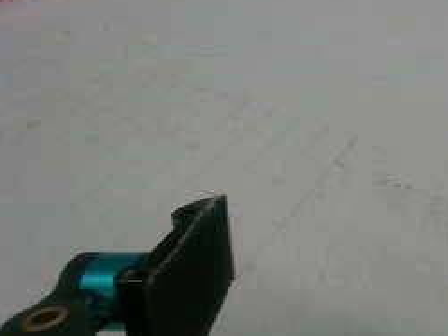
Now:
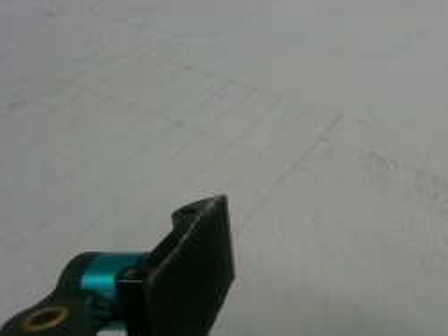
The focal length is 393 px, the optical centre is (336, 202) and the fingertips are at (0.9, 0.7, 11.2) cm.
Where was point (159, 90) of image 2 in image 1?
[175, 111]
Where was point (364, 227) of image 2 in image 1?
[381, 256]
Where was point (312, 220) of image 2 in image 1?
[329, 247]
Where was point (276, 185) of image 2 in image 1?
[292, 211]
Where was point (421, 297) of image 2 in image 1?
[441, 329]
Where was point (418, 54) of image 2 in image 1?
[430, 78]
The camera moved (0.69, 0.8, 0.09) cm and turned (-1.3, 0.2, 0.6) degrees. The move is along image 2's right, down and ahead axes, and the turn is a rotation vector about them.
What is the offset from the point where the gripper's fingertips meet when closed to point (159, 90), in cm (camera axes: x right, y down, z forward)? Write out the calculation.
In image 1: (175, 111)
Lens distortion: small, but the parallax is too slight for a reliable depth
Depth ~ 24.0 cm
Right of the camera = (x - centre x) * depth / focal length = (159 - 336) * 24.0 / 393 = -10.8 cm
Down from the camera = (y - centre y) * depth / focal length = (90 - 202) * 24.0 / 393 = -6.8 cm
Offset = (right, down, depth) - fingertips = (-10.8, -6.8, 24.0) - (0.9, 0.7, 11.2) = (-11.7, -7.5, 12.8) cm
Would closing now pinch that exact spot? no
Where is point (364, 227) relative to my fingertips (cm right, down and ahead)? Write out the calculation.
In image 1: (381, 256)
Lens distortion: small
Corrected for the turn = (381, 256) rotated by (1.3, -0.2, -0.6) degrees = (380, 246)
Disparity in y = 246 - 227 = 19 px
Pixels from centre = 246 - 202 = 44 px
Depth = (focal length * move down - pixels from centre * move ahead) / disparity = (393 * 0.8 - 44 * 0.09) / 19 = (314.4 - 3.96) / 19 = 310.44 / 19 = 16.3 cm
Right of the camera = (x - centre x) * depth / focal length = (364 - 336) * 16.3 / 393 = 1.2 cm
Down from the camera = (y - centre y) * depth / focal length = (227 - 202) * 16.3 / 393 = 1.0 cm
Offset = (right, down, depth) - fingertips = (1.2, 1.0, 16.3) - (0.9, 0.7, 11.2) = (0.3, 0.3, 5.1) cm
Would closing now pinch that exact spot? no
